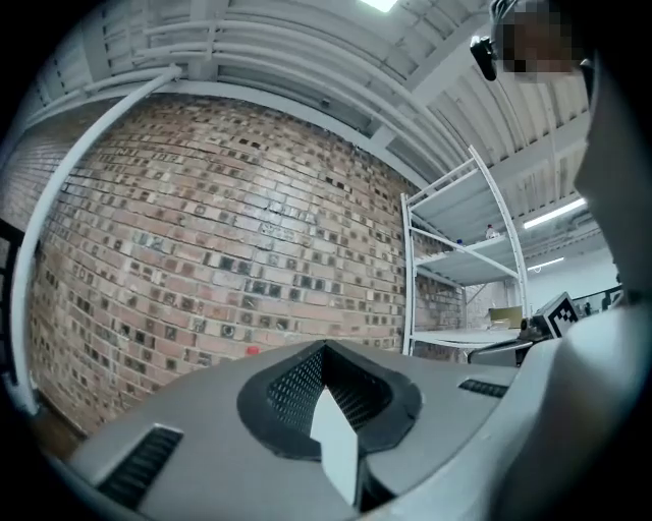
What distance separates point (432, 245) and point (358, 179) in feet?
2.827

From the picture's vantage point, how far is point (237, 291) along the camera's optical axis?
52.8cm

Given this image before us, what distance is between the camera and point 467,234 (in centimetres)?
116.2

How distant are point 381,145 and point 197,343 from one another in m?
1.943

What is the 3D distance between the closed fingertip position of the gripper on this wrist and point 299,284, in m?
0.544

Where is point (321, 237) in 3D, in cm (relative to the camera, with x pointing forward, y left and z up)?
(73.8, 2.7, 10.0)

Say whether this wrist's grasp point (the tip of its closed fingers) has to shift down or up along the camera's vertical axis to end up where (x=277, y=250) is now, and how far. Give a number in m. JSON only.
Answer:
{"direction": "up", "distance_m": 0.085}

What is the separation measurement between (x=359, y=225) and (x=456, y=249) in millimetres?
549

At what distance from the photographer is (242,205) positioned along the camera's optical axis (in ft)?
2.013

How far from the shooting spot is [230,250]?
21.70 inches

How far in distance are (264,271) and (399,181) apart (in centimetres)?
133.8

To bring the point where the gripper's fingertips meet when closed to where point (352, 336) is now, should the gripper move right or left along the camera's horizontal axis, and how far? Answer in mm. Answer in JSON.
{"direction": "right", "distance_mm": 115}

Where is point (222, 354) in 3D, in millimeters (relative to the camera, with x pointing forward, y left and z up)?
(443, 379, -351)

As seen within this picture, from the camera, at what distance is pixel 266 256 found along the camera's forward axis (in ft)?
1.993

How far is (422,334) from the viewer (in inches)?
28.38

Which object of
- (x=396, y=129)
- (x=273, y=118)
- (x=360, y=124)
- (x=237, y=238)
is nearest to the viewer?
(x=237, y=238)

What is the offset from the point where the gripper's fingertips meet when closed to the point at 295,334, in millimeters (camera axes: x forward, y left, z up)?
(467, 133, -253)

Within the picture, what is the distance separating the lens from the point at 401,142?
1.475m

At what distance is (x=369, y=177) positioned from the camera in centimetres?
104.0

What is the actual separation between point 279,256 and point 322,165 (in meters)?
0.645

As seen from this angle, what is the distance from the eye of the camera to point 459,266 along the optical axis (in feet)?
2.644

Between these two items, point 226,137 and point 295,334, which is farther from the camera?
point 226,137

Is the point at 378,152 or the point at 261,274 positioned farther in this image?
the point at 378,152

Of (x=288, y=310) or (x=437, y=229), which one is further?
(x=437, y=229)

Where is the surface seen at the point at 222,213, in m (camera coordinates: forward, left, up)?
(0.568, 0.442, 0.192)

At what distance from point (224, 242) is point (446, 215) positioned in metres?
1.445

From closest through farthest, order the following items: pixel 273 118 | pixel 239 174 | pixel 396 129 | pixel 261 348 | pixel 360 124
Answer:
pixel 261 348, pixel 239 174, pixel 273 118, pixel 396 129, pixel 360 124
